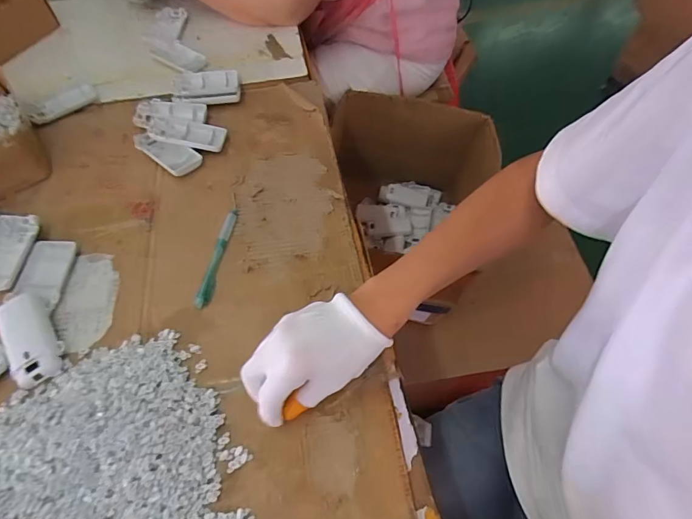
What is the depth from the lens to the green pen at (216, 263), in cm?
48.3
